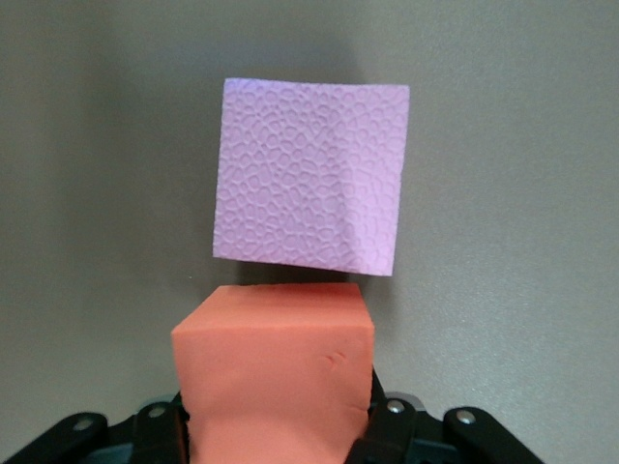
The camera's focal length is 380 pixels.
- How far away does the orange block at (273, 371) sit from the point where this was shot in millimetres? Roughly is fine.
- 109 millimetres
- How much distance separates the camera from the spot at pixel (252, 338) in millimetres? Roughly is fine.
- 108 millimetres
- Find the real distance, not the image one, between the spot at pixel (252, 338) and the orange block at (273, 371). (in millimetres) Roughly is fine.
- 12 millimetres
